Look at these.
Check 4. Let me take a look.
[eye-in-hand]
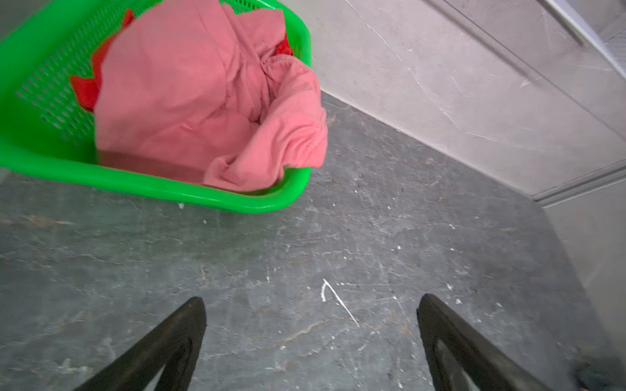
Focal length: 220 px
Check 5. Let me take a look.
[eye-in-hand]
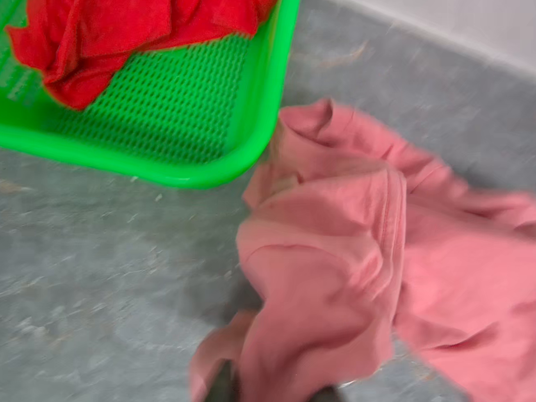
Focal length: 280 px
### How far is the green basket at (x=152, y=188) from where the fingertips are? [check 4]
15 cm

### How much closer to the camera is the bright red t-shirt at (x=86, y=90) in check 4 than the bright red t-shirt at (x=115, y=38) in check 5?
5 cm

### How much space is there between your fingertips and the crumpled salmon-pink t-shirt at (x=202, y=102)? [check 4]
28 cm

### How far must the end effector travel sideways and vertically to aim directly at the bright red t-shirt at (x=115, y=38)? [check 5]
left: 15 cm, up: 12 cm

